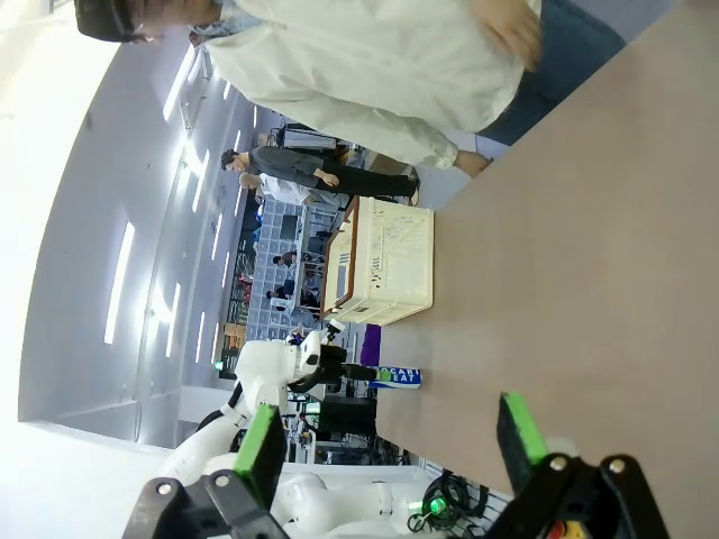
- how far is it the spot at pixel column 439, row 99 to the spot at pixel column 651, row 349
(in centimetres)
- 58.2 centimetres
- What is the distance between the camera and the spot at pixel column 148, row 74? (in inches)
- 106.2 inches
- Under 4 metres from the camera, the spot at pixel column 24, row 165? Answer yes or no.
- yes
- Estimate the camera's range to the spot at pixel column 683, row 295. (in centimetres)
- 32.5 centimetres
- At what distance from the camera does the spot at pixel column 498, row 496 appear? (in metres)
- 0.748 metres
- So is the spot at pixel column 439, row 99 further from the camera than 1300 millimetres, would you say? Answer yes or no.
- no
